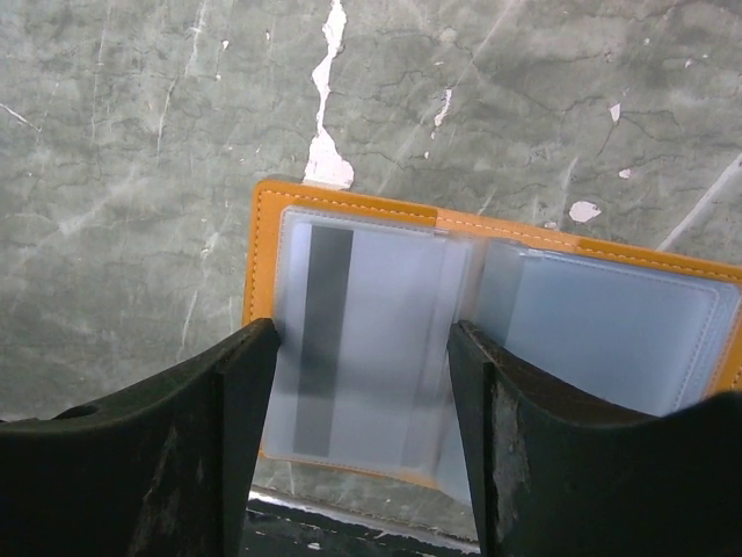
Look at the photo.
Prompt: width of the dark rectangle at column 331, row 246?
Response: I'd estimate 12mm.

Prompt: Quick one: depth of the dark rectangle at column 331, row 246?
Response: Estimated at 140mm.

